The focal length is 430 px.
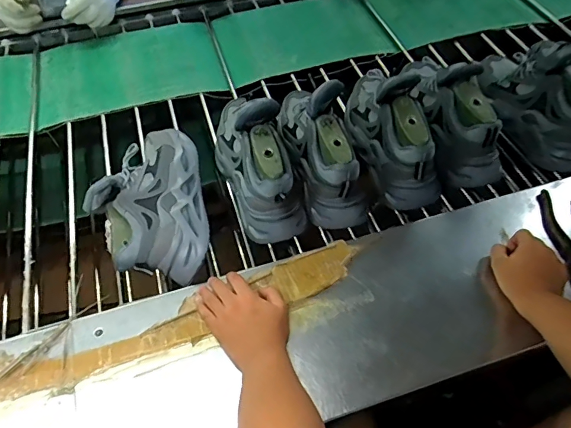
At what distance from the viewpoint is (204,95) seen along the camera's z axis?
97.8 cm

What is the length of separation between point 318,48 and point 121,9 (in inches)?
21.40

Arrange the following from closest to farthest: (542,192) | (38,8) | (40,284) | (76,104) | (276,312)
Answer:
1. (276,312)
2. (542,192)
3. (76,104)
4. (38,8)
5. (40,284)

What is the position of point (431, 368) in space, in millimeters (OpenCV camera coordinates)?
(192, 202, 560)

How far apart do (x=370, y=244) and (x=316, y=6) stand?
2.557ft

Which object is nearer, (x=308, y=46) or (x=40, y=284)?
(x=308, y=46)

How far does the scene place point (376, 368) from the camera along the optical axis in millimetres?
565

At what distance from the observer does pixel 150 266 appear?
0.654 meters

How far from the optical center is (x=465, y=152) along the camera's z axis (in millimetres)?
756

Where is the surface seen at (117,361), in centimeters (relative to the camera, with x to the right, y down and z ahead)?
(-23.1, 20.2, 58.1)

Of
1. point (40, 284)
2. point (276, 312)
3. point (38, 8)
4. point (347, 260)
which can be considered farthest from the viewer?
point (40, 284)

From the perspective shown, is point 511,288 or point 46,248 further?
point 46,248

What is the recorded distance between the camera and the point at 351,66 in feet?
3.412

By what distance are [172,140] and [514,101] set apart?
67.8 centimetres

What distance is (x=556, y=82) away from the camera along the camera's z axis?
2.631ft

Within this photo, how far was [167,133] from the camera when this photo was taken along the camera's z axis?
2.558ft

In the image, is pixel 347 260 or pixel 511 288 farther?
pixel 347 260

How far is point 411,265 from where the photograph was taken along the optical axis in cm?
64.6

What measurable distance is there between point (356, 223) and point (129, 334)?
15.67 inches

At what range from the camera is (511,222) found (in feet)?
2.367

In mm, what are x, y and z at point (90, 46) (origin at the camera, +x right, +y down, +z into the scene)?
(-499, -428, 1105)

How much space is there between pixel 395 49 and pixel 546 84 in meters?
0.393

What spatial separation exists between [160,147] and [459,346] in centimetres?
55.8
